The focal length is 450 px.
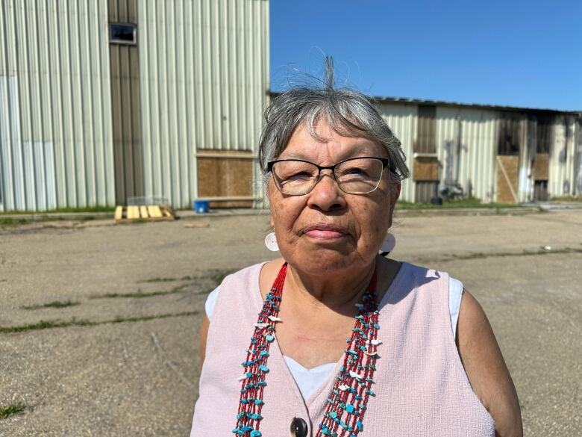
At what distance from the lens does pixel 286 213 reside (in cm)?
151

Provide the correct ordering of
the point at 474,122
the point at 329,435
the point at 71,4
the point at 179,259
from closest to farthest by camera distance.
the point at 329,435 < the point at 179,259 < the point at 71,4 < the point at 474,122

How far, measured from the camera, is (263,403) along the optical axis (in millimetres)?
1436

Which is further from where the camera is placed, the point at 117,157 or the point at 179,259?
the point at 117,157

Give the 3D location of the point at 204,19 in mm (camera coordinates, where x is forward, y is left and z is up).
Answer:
(14422, 2782, 6407)

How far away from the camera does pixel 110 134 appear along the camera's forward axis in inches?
542

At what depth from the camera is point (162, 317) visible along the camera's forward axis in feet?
15.1

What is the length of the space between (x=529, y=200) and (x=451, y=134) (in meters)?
4.68

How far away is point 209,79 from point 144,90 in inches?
81.9

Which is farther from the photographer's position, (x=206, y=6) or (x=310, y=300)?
(x=206, y=6)

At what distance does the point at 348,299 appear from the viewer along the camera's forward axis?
1.60 meters

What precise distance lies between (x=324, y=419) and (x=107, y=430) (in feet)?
6.32

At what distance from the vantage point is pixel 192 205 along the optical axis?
48.5 ft

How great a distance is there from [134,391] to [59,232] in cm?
825

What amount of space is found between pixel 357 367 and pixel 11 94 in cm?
1475

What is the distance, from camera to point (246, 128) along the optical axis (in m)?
15.1

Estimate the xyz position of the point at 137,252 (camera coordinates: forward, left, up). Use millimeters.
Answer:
(7863, 2699, -604)

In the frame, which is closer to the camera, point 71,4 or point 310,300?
point 310,300

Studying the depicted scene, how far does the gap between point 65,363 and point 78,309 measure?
1.38 meters

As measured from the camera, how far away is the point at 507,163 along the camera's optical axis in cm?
1853

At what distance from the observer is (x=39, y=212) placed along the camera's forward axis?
1315 cm

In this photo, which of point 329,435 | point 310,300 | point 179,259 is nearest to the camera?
point 329,435

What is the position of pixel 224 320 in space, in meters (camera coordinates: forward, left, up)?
(1.69, 0.25, -0.39)
